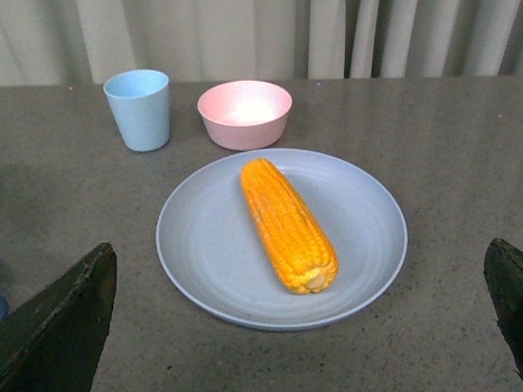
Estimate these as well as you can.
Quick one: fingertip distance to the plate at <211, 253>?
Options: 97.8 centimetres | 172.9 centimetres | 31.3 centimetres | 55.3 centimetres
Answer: 31.3 centimetres
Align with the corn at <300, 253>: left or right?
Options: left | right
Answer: right
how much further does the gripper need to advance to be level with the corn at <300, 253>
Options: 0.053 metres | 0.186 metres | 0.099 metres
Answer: 0.186 metres
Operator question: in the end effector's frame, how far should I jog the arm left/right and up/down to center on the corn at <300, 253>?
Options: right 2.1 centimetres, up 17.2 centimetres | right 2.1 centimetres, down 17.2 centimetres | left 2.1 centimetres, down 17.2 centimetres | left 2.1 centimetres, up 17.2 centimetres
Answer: right 2.1 centimetres, down 17.2 centimetres
